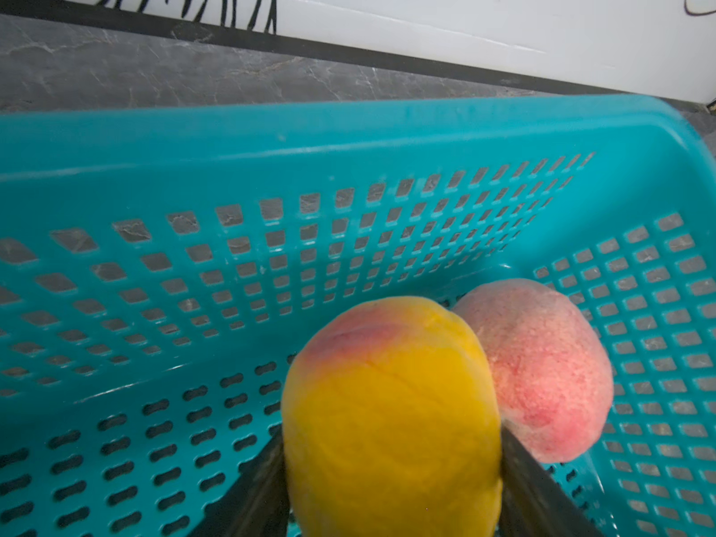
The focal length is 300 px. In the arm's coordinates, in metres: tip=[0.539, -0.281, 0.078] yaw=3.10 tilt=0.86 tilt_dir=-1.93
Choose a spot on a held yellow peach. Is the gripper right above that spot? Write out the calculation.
Held yellow peach: pixel (391, 394)
Where the gripper would land: (390, 441)
Offset right in the picture: about -0.010 m
Offset up in the picture: about 0.014 m
Picture right, in the arm's axes = (cos(yaw), sin(yaw)) = (cos(3.10), sin(3.10)) = (-0.999, 0.042)
Picture up, in the arm's axes = (-sin(yaw), cos(yaw)) = (-0.042, -0.999)
Move = offset right * picture right + offset up * picture up = -0.010 * (-0.999, 0.042) + 0.014 * (-0.042, -0.999) = (0.009, -0.014) m
Goal = tip + move = (0.539, -0.281) + (0.009, -0.014) = (0.548, -0.295) m
Length of the move = sqrt(0.009^2 + (-0.014)^2) = 0.017 m
Lined up (within 0.02 m)? 0.017 < 0.02, so yes
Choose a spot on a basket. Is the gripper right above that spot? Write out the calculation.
Basket: pixel (382, 125)
Where the gripper would land: (390, 441)
Offset right in the picture: about -0.016 m
Offset up in the picture: about 0.077 m
Picture right, in the arm's axes = (cos(yaw), sin(yaw)) = (cos(3.10), sin(3.10)) = (-0.999, 0.042)
Picture up, in the arm's axes = (-sin(yaw), cos(yaw)) = (-0.042, -0.999)
Move = offset right * picture right + offset up * picture up = -0.016 * (-0.999, 0.042) + 0.077 * (-0.042, -0.999) = (0.013, -0.078) m
Goal = tip + move = (0.539, -0.281) + (0.013, -0.078) = (0.552, -0.359) m
Length of the move = sqrt(0.013^2 + (-0.078)^2) = 0.079 m
Lined up (within 0.02 m)? 0.079 >= 0.02, so no
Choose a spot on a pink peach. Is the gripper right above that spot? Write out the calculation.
Pink peach: pixel (554, 372)
Where the gripper would land: (390, 441)
Offset right in the picture: about 0.066 m
Offset up in the picture: about 0.020 m
Picture right, in the arm's axes = (cos(yaw), sin(yaw)) = (cos(3.10), sin(3.10)) = (-0.999, 0.042)
Picture up, in the arm's axes = (-sin(yaw), cos(yaw)) = (-0.042, -0.999)
Move = offset right * picture right + offset up * picture up = 0.066 * (-0.999, 0.042) + 0.020 * (-0.042, -0.999) = (-0.067, -0.017) m
Goal = tip + move = (0.539, -0.281) + (-0.067, -0.017) = (0.472, -0.298) m
Length of the move = sqrt((-0.067)^2 + (-0.017)^2) = 0.069 m
Lined up (within 0.02 m)? 0.069 >= 0.02, so no
